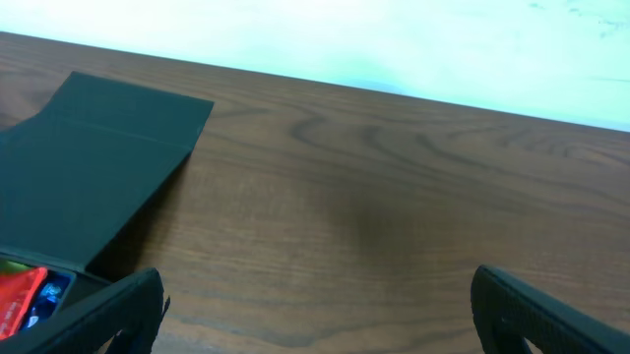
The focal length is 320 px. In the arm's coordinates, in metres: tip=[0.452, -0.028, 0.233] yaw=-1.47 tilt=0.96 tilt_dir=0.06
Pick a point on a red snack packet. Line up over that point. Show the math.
Red snack packet: pixel (21, 283)
Spot straight below the gripper: (294, 339)
Offset right in the image ≈ -0.230 m
Offset up in the image ≈ 0.035 m
Image right, in the arm's axes = (cos(yaw), sin(yaw)) = (cos(-1.47), sin(-1.47)) = (0.101, -0.995)
Image up, in the arm's axes = (-sin(yaw), cos(yaw)) = (0.995, 0.101)
Move = offset right * image right + offset up * image up = -0.230 * (0.101, -0.995) + 0.035 * (0.995, 0.101) = (0.012, 0.232) m
Goal = tip + move = (0.452, -0.028) + (0.012, 0.232) = (0.464, 0.204) m
Distance to move = sqrt(0.012^2 + 0.232^2) = 0.232 m
Lined up already (within 0.02 m)? 0.232 >= 0.02, so no
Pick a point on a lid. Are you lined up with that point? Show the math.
Lid: pixel (93, 153)
Spot straight below the gripper: (294, 339)
Offset right in the image ≈ -0.239 m
Offset up in the image ≈ 0.184 m
Image right, in the arm's axes = (cos(yaw), sin(yaw)) = (cos(-1.47), sin(-1.47)) = (0.101, -0.995)
Image up, in the arm's axes = (-sin(yaw), cos(yaw)) = (0.995, 0.101)
Move = offset right * image right + offset up * image up = -0.239 * (0.101, -0.995) + 0.184 * (0.995, 0.101) = (0.159, 0.256) m
Goal = tip + move = (0.452, -0.028) + (0.159, 0.256) = (0.611, 0.228) m
Distance to move = sqrt(0.159^2 + 0.256^2) = 0.301 m
Lined up (within 0.02 m)? 0.301 >= 0.02, so no
